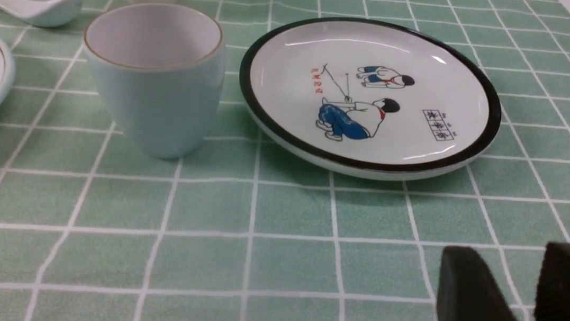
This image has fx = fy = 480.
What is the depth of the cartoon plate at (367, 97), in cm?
33.5
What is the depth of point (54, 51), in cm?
36.7
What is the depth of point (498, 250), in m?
0.281
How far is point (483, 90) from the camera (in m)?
0.365
